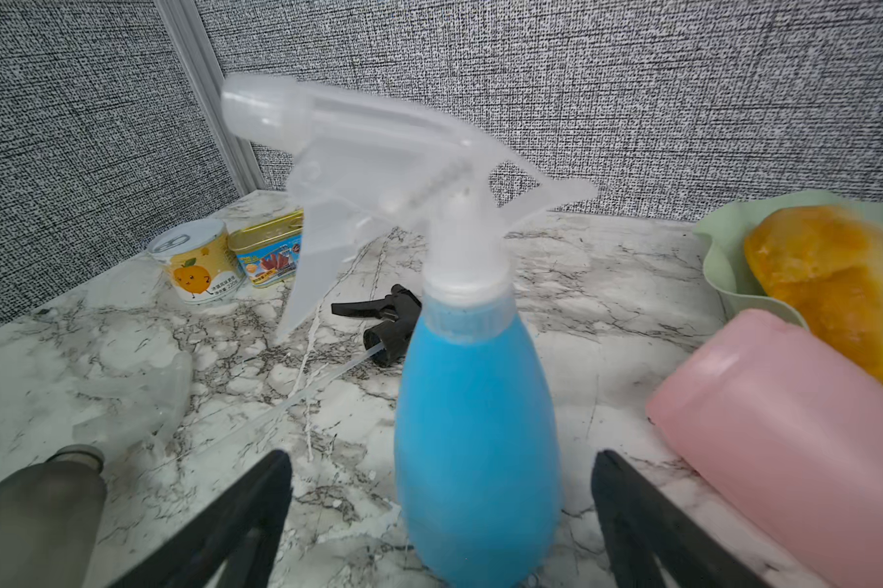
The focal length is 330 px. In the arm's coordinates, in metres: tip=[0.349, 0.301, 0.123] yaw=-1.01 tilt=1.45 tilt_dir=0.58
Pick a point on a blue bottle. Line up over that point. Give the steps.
Blue bottle: at (477, 432)
Going straight down, the gripper lands at: (464, 554)
Offset right in the picture ≈ 0.009 m
Offset up in the picture ≈ 0.016 m
Picture right, in the arm's axes = (cos(yaw), sin(yaw)) = (cos(-1.01), sin(-1.01)) = (0.532, -0.847)
Picture up, in the arm's axes = (-sin(yaw), cos(yaw)) = (0.847, 0.532)
Move = offset right × picture right + offset up × picture up = 0.009 × (0.532, -0.847) + 0.016 × (0.847, 0.532) = (0.018, 0.001) m
Goal = tip + move = (0.349, 0.301) + (0.018, 0.001) = (0.367, 0.302) m
Length of the move = √(0.018² + 0.001²) = 0.018 m
Lined up before moving (within 0.02 m)? 0.018 < 0.02, so yes
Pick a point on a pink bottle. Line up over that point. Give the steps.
Pink bottle: at (801, 432)
Going straight down, the gripper lands at: (464, 554)
Offset right in the picture ≈ 0.144 m
Offset up in the picture ≈ 0.034 m
Picture right, in the arm's axes = (cos(yaw), sin(yaw)) = (cos(-1.01), sin(-1.01)) = (0.532, -0.847)
Picture up, in the arm's axes = (-sin(yaw), cos(yaw)) = (0.847, 0.532)
Move = offset right × picture right + offset up × picture up = 0.144 × (0.532, -0.847) + 0.034 × (0.847, 0.532) = (0.105, -0.104) m
Goal = tip + move = (0.349, 0.301) + (0.105, -0.104) = (0.454, 0.197) m
Length of the move = √(0.105² + (-0.104)²) = 0.148 m
Lined up before moving (within 0.02 m)? 0.148 ≥ 0.02, so no
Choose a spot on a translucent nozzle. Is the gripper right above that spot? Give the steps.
Translucent nozzle: at (394, 152)
Going straight down, the gripper lands at: (464, 554)
Offset right in the picture ≈ -0.005 m
Offset up in the picture ≈ 0.039 m
Picture right, in the arm's axes = (cos(yaw), sin(yaw)) = (cos(-1.01), sin(-1.01)) = (0.532, -0.847)
Picture up, in the arm's axes = (-sin(yaw), cos(yaw)) = (0.847, 0.532)
Move = offset right × picture right + offset up × picture up = -0.005 × (0.532, -0.847) + 0.039 × (0.847, 0.532) = (0.030, 0.025) m
Goal = tip + move = (0.349, 0.301) + (0.030, 0.025) = (0.379, 0.326) m
Length of the move = √(0.030² + 0.025²) = 0.039 m
Lined up (within 0.02 m)? 0.039 ≥ 0.02, so no
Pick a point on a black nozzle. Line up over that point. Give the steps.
Black nozzle: at (388, 315)
Going straight down, the gripper lands at: (464, 554)
Offset right in the picture ≈ -0.068 m
Offset up in the picture ≈ 0.189 m
Picture right, in the arm's axes = (cos(yaw), sin(yaw)) = (cos(-1.01), sin(-1.01)) = (0.532, -0.847)
Picture up, in the arm's axes = (-sin(yaw), cos(yaw)) = (0.847, 0.532)
Move = offset right × picture right + offset up × picture up = -0.068 × (0.532, -0.847) + 0.189 × (0.847, 0.532) = (0.124, 0.158) m
Goal = tip + move = (0.349, 0.301) + (0.124, 0.158) = (0.473, 0.459) m
Length of the move = √(0.124² + 0.158²) = 0.201 m
Lined up before moving (within 0.02 m)? 0.201 ≥ 0.02, so no
